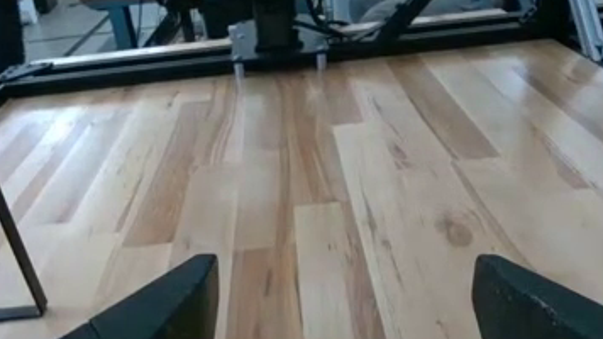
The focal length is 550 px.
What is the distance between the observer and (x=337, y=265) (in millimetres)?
356

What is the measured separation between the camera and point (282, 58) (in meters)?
0.722

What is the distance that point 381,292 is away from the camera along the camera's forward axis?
12.91 inches

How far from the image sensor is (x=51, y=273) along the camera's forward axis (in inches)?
14.85

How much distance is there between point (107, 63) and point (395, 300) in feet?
2.000

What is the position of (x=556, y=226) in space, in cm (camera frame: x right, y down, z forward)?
(17.2, 3.8, 36.8)

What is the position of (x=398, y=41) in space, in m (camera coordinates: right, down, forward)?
(0.129, -0.169, 0.731)

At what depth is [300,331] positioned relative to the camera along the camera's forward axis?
0.306 metres

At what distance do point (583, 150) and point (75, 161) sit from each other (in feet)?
1.525

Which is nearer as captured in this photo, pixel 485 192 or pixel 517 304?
pixel 517 304

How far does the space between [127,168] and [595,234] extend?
391 mm

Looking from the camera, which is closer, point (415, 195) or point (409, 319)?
point (409, 319)

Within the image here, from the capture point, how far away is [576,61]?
64.5cm

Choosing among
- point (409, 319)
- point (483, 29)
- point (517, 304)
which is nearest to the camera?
point (517, 304)

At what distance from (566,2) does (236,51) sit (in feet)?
1.418

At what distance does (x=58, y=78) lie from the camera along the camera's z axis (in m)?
0.738

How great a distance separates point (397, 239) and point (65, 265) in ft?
0.763

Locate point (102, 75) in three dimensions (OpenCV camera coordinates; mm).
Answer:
(-267, -126, 740)

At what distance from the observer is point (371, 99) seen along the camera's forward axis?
606 mm

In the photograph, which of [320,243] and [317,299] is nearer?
[317,299]

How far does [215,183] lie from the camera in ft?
1.541

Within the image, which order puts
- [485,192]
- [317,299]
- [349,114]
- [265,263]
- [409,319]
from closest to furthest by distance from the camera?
[409,319]
[317,299]
[265,263]
[485,192]
[349,114]

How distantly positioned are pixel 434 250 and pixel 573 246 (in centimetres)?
8.7
